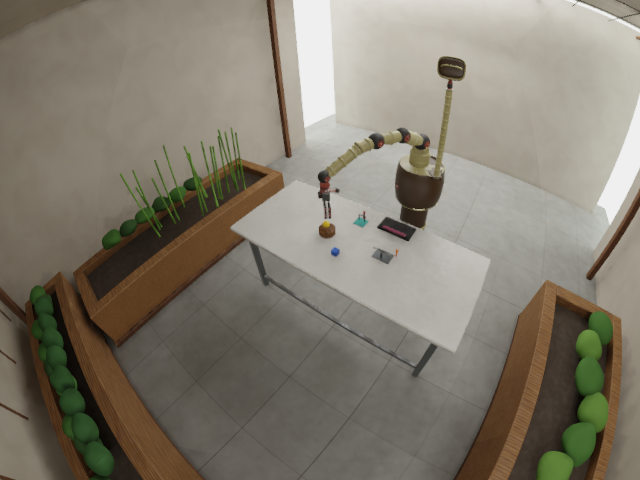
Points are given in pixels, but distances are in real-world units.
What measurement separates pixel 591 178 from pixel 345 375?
4533mm

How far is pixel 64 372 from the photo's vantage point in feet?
3.869

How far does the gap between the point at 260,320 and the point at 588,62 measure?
514.6 cm

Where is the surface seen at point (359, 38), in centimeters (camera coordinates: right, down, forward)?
(68.7, -350.6, 405.2)

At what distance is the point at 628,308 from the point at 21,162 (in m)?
5.697

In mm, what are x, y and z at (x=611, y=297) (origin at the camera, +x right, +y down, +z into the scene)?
(2990, 590, 1766)

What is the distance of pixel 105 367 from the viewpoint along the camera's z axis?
1.602 metres

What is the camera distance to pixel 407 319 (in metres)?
1.480

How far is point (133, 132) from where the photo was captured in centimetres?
245.2

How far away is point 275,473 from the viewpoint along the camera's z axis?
1440mm

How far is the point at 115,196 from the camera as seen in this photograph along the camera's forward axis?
2.565 meters

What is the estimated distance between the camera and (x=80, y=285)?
6.855 ft

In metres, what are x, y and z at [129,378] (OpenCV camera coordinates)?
(-1.689, 1.228, 1.914)

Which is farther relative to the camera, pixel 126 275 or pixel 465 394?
pixel 126 275

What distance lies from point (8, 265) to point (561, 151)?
7163mm

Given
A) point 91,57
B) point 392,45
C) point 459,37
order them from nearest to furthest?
1. point 91,57
2. point 459,37
3. point 392,45

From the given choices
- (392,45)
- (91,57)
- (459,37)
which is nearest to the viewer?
(91,57)

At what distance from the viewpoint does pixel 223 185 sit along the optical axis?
3264 millimetres

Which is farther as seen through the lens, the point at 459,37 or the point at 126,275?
the point at 459,37

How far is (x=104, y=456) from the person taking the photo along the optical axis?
2.872 feet

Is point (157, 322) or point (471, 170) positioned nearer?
point (157, 322)

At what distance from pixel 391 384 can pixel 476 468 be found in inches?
35.78

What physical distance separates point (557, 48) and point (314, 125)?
468.2 centimetres
